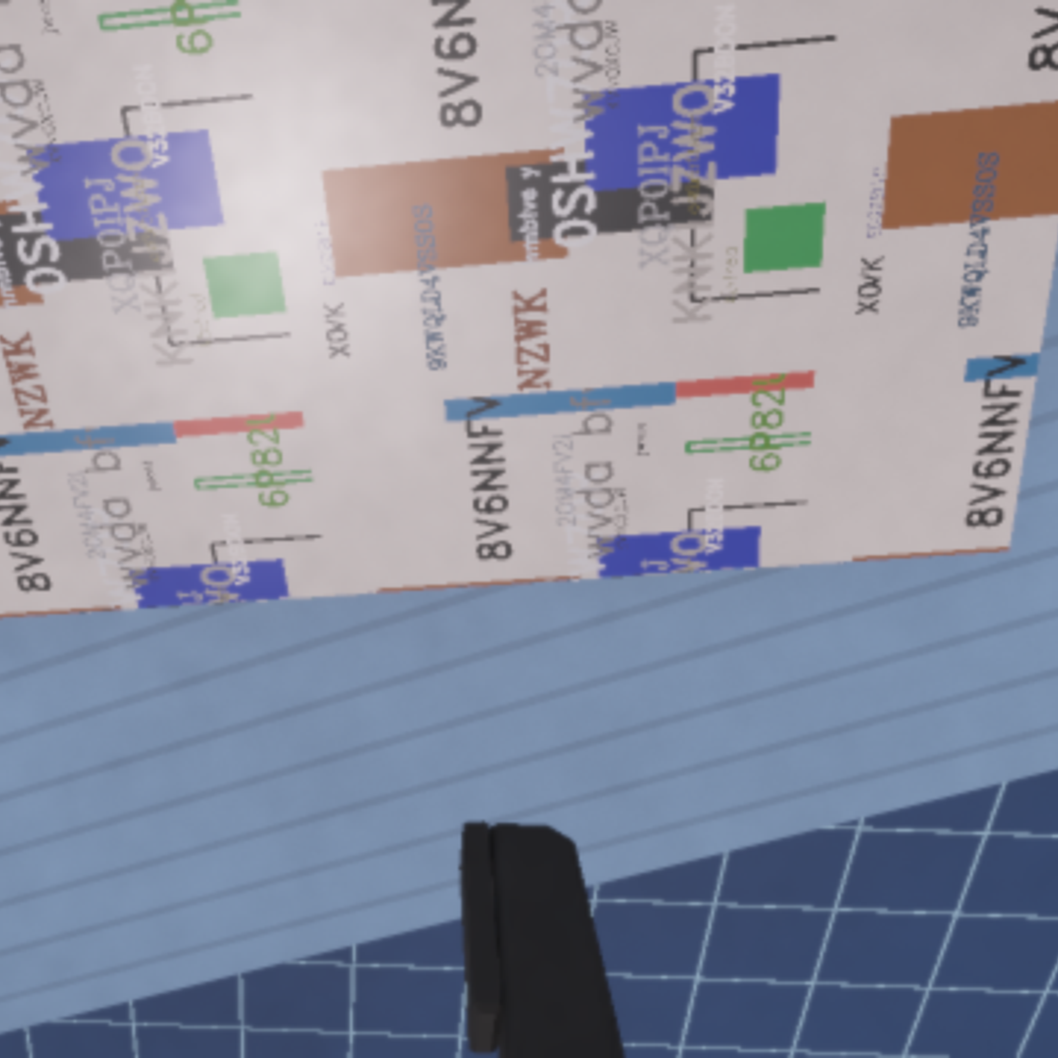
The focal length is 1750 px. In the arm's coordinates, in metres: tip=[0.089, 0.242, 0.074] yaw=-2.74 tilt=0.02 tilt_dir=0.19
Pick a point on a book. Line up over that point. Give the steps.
Book: pixel (360, 283)
Going straight down, the gripper lands at: (280, 191)
Error right in the picture: about 0.010 m
Error up in the picture: about -0.013 m
Picture right, in the arm's axes = (cos(yaw), sin(yaw)) = (cos(-2.74), sin(-2.74)) = (-0.920, -0.391)
Picture up, in the arm's axes = (-sin(yaw), cos(yaw)) = (0.391, -0.920)
Move = error right * picture right + error up * picture up = 0.010 * (-0.920, -0.391) + (-0.013) * (0.391, -0.920) = (-0.014, 0.008) m
New position = tip + move = (0.089, 0.242) + (-0.014, 0.008) = (0.075, 0.250) m
Distance to move = sqrt((-0.014)^2 + 0.008^2) = 0.016 m
Already lined up (within 0.02 m)? 0.016 < 0.02, so yes
